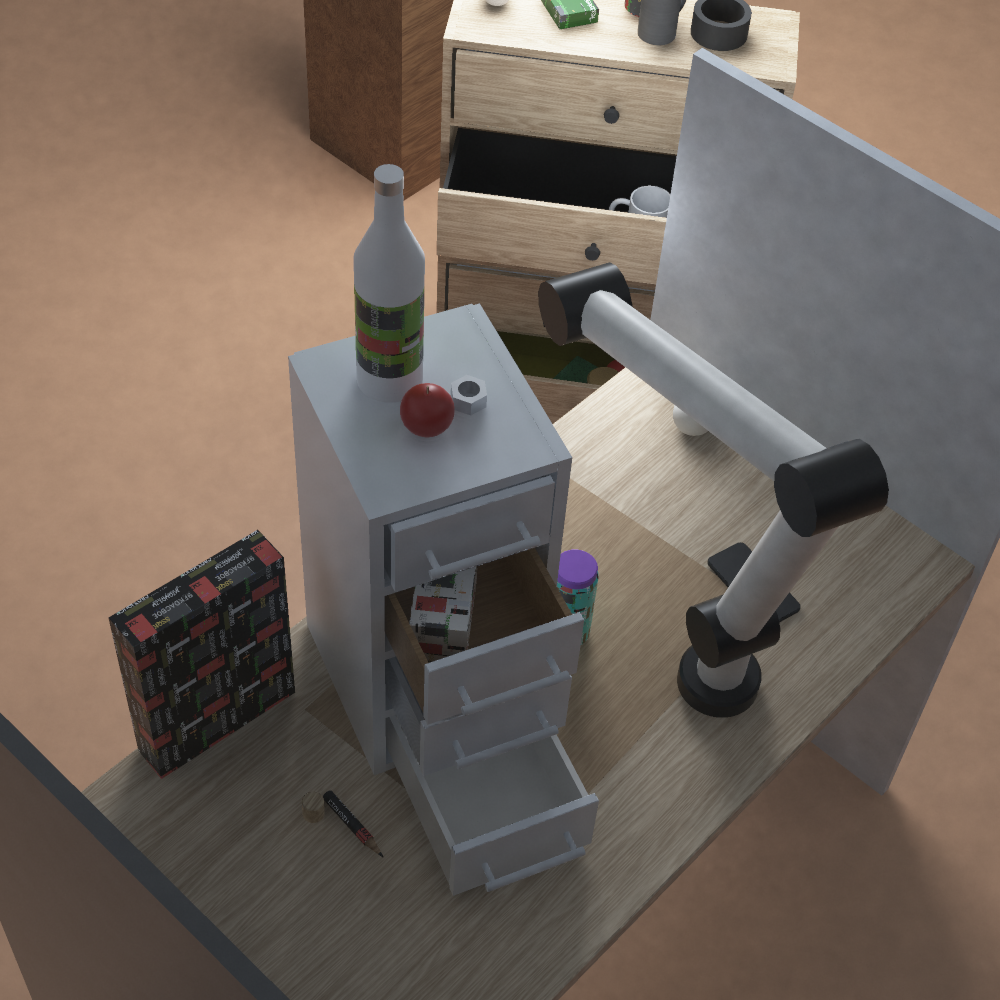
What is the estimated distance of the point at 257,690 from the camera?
88.66 inches

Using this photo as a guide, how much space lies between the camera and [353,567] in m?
1.981

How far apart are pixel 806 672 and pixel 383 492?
0.803 metres

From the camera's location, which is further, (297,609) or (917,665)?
(297,609)

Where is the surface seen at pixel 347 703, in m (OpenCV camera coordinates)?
(-0.203, 0.271, 2.278)

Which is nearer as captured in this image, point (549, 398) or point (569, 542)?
point (569, 542)

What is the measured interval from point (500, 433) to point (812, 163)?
678mm

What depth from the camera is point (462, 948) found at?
6.900 feet

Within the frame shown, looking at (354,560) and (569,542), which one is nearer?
(354,560)

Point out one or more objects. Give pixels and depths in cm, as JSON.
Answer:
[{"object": "box", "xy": [206, 652], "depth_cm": 210.9}, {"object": "marker", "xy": [351, 821], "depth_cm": 218.9}]

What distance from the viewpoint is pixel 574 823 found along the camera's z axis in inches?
83.30

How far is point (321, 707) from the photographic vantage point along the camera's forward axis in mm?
2312

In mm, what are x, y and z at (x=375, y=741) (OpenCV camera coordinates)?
(-159, 308, 2185)

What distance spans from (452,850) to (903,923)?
1.143 meters

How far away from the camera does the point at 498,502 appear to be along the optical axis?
1.887 meters

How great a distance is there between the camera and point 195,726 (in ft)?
7.230

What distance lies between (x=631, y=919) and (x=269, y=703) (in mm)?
557

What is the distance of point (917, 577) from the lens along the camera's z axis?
2.499 metres
